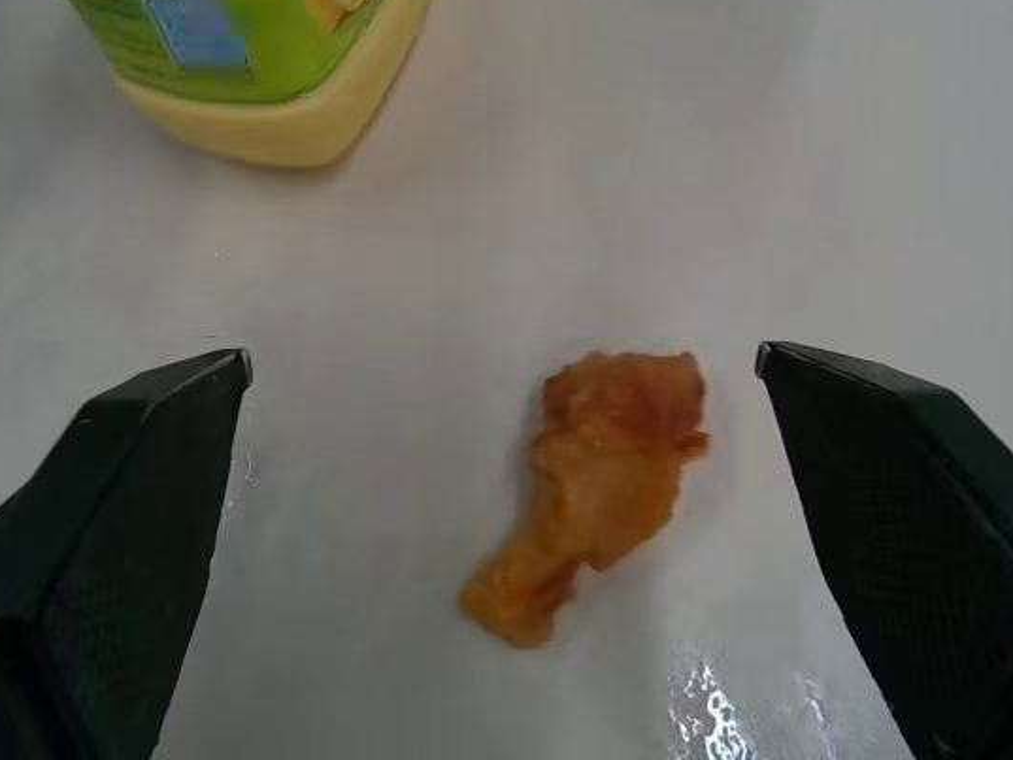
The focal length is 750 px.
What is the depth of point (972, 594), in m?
0.062
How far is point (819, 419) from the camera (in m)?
0.089
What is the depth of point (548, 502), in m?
0.158
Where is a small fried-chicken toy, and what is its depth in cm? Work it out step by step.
Location: (589, 487)
Edges: (533, 648), (649, 356)
Apparent size = sqrt((649 - 533)^2 + (648 - 356)^2) = 314 px
Actual size ≈ 6.7 cm
Distance from the camera = focal length * actual size / apparent size = 750 * 6.7 / 314 = 16.0 cm
